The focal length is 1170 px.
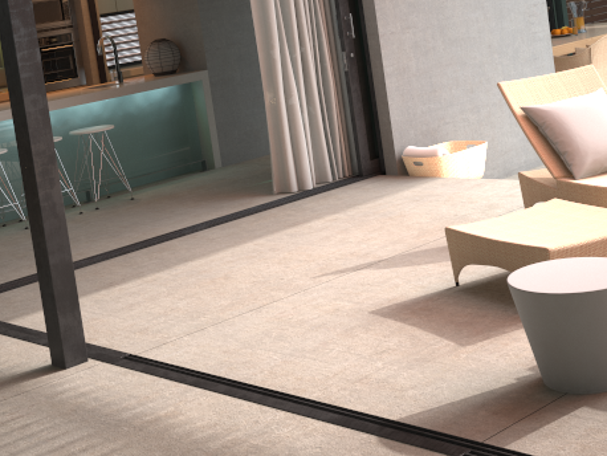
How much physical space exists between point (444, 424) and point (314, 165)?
505 centimetres

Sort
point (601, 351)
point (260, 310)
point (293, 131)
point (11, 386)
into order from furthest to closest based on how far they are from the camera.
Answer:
point (293, 131) > point (260, 310) > point (11, 386) > point (601, 351)

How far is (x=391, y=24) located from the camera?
9.00 m

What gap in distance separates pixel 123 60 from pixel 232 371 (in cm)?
870

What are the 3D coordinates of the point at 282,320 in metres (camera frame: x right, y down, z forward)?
(-0.10, 0.43, 5.74)

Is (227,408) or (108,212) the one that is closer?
(227,408)

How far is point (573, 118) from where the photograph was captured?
6813mm

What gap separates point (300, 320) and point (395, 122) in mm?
3681

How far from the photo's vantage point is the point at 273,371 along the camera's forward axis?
16.5ft

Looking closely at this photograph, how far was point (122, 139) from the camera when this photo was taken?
1014cm

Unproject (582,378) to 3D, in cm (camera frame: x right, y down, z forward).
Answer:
(98, 52, 431)

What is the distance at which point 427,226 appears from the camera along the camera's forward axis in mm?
7297

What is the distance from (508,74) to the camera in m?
10.0

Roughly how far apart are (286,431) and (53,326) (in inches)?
59.9

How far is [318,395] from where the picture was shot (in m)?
4.67

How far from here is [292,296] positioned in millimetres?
6131

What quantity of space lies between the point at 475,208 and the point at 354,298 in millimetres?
1923

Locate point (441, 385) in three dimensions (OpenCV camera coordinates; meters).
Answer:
(0.52, 0.59, 4.61)

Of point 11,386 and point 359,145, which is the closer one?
point 11,386

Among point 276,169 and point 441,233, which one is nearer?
point 441,233

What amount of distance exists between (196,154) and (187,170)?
0.18 metres

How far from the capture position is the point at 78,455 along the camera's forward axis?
434cm

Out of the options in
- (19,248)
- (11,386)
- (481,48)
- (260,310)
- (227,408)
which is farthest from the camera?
(481,48)
